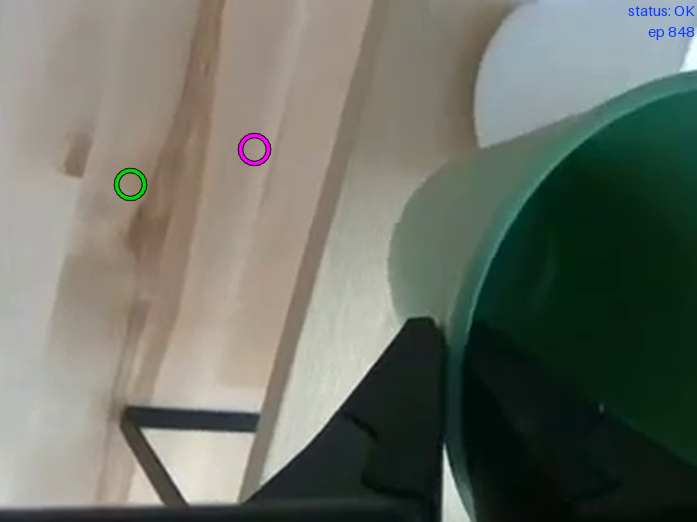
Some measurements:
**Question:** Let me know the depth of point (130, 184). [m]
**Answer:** 0.346 meters

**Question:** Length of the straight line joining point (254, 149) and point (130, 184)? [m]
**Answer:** 0.065 meters

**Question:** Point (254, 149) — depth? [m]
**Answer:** 0.373 meters

